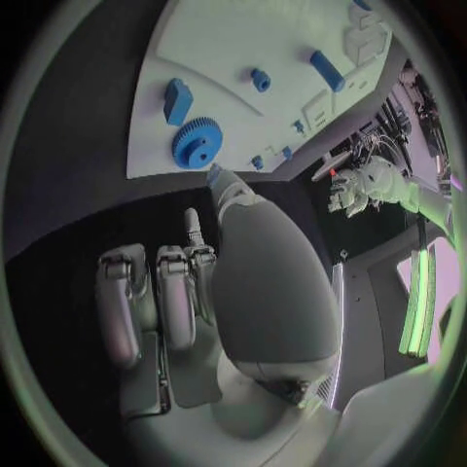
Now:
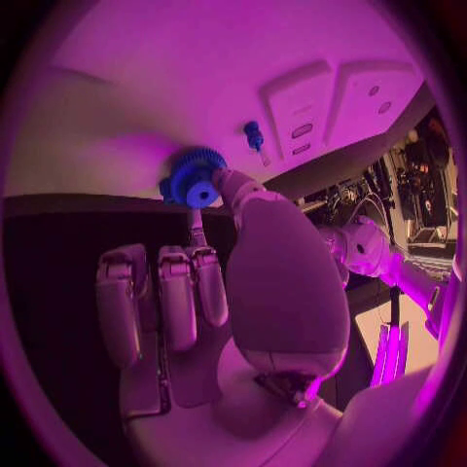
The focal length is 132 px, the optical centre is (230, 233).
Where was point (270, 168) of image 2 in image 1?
[306, 137]
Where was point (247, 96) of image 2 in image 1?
[297, 112]
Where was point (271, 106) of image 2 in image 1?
[307, 114]
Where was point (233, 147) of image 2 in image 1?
[288, 132]
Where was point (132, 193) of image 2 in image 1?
[236, 167]
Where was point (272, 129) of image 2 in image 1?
[306, 120]
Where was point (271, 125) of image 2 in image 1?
[306, 118]
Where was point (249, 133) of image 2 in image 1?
[298, 126]
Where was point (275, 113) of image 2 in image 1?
[308, 115]
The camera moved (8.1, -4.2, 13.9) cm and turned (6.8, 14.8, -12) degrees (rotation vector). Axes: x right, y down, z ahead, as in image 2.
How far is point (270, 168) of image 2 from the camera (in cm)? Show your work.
In image 1: (306, 137)
Lens distortion: too large to triangulate
Depth ≈ 19.4 cm
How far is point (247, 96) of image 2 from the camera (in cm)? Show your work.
In image 1: (297, 112)
Lens distortion: too large to triangulate
Depth ≈ 7.2 cm
